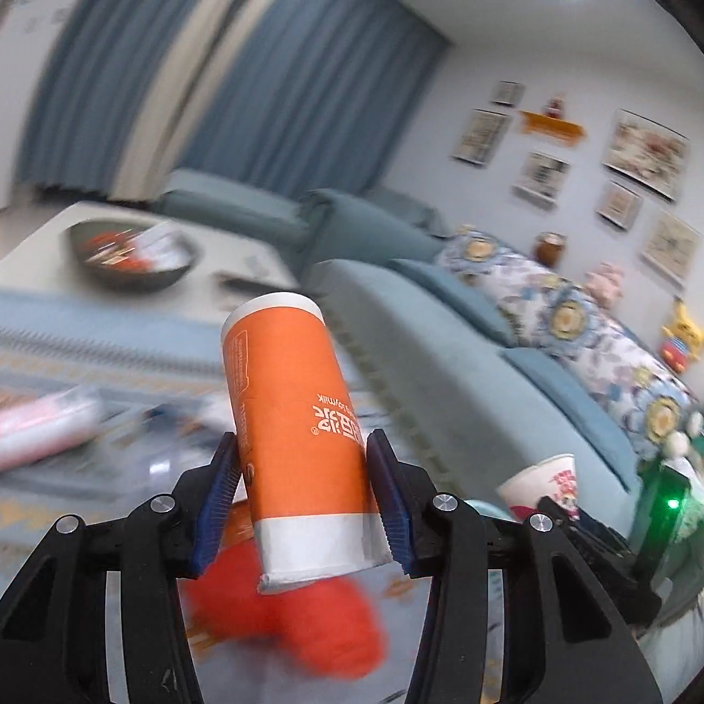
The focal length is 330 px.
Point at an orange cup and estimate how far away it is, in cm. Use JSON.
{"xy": [316, 519], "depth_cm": 8.8}
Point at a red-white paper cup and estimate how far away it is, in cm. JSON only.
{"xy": [551, 477], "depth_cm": 24.6}
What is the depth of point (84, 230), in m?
0.503
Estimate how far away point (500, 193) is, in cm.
152.9
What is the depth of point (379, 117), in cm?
207.8
